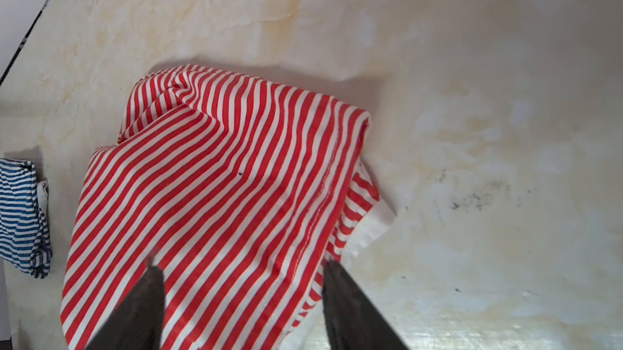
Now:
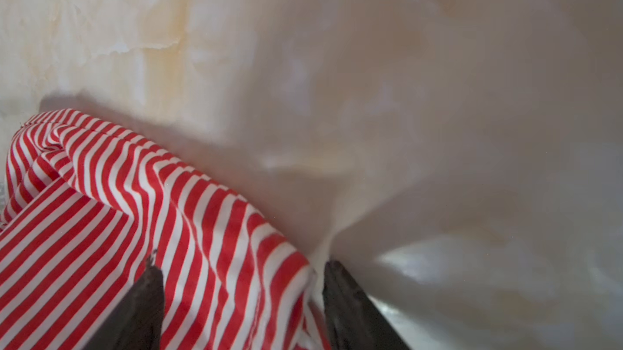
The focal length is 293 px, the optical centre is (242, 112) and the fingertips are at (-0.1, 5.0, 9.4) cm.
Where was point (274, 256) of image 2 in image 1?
[349, 112]
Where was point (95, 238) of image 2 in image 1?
[205, 142]
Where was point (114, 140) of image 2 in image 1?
[232, 75]
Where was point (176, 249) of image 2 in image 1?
[272, 138]
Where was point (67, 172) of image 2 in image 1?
[189, 99]
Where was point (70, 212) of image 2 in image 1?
[187, 125]
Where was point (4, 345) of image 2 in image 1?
[149, 191]
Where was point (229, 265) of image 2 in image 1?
[316, 132]
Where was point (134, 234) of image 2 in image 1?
[235, 138]
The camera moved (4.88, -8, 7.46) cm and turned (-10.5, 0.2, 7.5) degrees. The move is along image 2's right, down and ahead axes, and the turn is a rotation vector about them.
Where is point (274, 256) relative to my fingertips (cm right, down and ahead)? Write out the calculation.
Same point in image 1: (349, 112)
Lens distortion: small
Corrected for the turn = (349, 112) rotated by (10.5, -0.2, -7.5) degrees = (346, 44)
Disparity in y = 44 - 256 = -212 px
Pixels from centre = 44 - 112 = -68 px
Depth = (focal length · move down - pixels from centre · move ahead) / disparity = (293 · (-8) - (-68) · 7.46) / (-212) = (-2344 - (-507.28)) / (-212) = -1836.72 / (-212) = 8.7 cm
Right of the camera ≈ 1.0 cm
Down from the camera ≈ 4.0 cm
Offset = (right, down, depth) - fingertips = (1.0, 4.0, 8.7) - (-0.1, 5.0, 9.4) = (1.1, -1.0, -0.7) cm
If I closed now, would that point be between the fingertips? maybe
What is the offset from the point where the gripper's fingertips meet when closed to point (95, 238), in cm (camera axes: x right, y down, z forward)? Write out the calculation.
Same point in image 1: (205, 142)
Lens distortion: small
Corrected for the turn = (205, 142) rotated by (10.5, -0.2, -7.5) degrees = (205, 93)
Disparity in y = 93 - 238 = -145 px
Pixels from centre = 93 - 112 = -19 px
Depth = (focal length · move down - pixels from centre · move ahead) / disparity = (293 · (-8) - (-19) · 7.46) / (-145) = (-2344 - (-141.74)) / (-145) = -2202.26 / (-145) = 15.2 cm
Right of the camera ≈ -7.6 cm
Down from the camera ≈ 6.1 cm
Offset = (right, down, depth) - fingertips = (-7.6, 6.1, 15.2) - (-0.1, 5.0, 9.4) = (-7.5, 1.1, 5.8) cm
If I closed now, would that point be between the fingertips? no
